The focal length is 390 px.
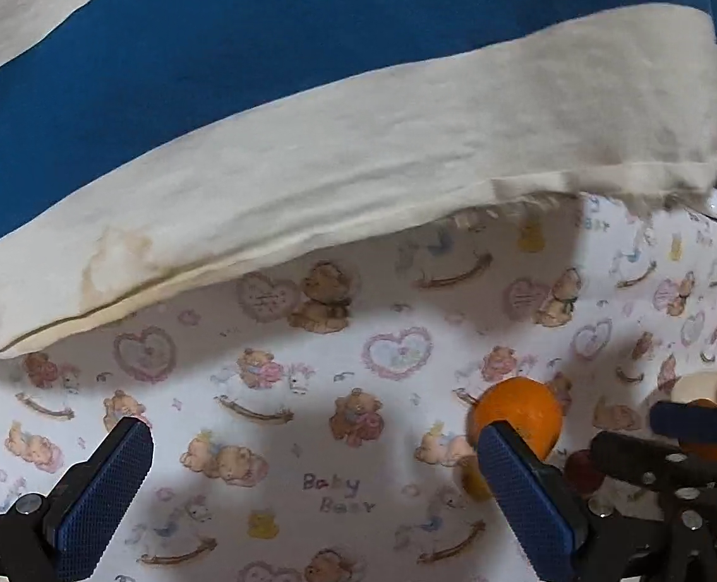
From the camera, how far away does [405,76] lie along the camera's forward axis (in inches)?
3.68

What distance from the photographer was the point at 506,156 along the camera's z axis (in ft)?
0.313

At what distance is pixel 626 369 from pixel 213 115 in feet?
0.966

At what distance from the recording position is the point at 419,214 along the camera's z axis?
10.5 cm

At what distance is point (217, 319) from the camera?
176 millimetres

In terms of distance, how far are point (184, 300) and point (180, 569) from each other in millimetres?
130

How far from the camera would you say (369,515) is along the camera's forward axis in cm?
16.9

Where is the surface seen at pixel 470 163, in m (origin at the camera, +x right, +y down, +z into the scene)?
(0.031, -0.035, 0.100)

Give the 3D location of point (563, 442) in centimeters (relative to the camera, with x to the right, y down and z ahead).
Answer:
(13.5, 9.4, 21.0)

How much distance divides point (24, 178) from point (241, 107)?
0.076 m

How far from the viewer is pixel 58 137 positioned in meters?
0.085

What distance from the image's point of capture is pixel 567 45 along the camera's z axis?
7.4 centimetres

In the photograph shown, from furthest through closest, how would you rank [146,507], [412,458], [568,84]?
[412,458] → [146,507] → [568,84]

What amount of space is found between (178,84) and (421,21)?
0.226 ft

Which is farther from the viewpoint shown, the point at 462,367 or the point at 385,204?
the point at 462,367

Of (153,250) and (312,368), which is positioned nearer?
(153,250)

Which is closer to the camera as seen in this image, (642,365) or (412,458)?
(412,458)

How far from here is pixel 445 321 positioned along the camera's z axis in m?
0.193

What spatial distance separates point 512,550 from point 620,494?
0.083 m

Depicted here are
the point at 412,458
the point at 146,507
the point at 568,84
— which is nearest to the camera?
the point at 568,84

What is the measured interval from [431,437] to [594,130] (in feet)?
0.597

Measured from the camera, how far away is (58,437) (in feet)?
0.557

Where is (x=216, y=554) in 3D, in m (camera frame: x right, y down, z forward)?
(-0.062, 0.122, 0.140)
